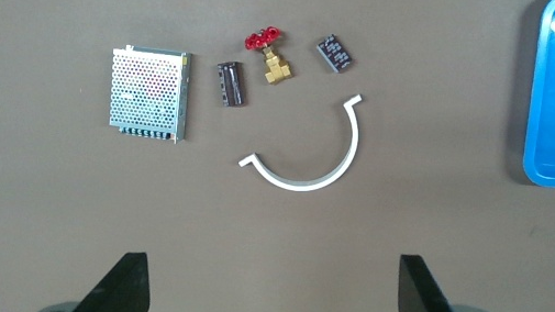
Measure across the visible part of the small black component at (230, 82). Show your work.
True span ≈ 6.2 cm
Edges: (227, 62), (234, 105)
Span in the image = √((234 − 227)² + (105 − 62)²) = 44 px
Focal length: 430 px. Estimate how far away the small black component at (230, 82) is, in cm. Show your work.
Depth = focal length × true span ÷ span in the image = 430 × 6.2 ÷ 44 = 60.6 cm
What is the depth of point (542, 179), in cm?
58.4
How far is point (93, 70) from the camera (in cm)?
63.7
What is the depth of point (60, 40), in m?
0.634
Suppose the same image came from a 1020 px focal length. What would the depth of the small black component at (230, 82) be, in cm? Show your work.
Depth = focal length × true span ÷ span in the image = 1020 × 6.2 ÷ 44 = 143.7 cm
